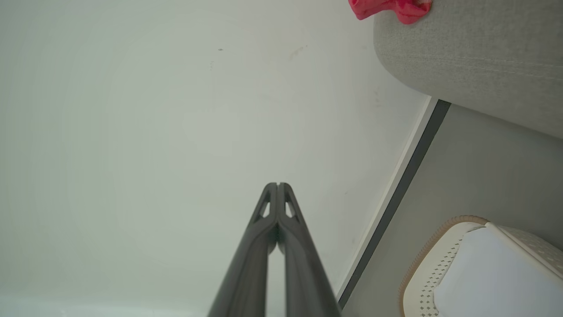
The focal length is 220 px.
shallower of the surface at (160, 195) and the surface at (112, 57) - The surface at (112, 57)
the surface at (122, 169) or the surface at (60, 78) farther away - The surface at (122, 169)
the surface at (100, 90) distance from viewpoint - 489 mm
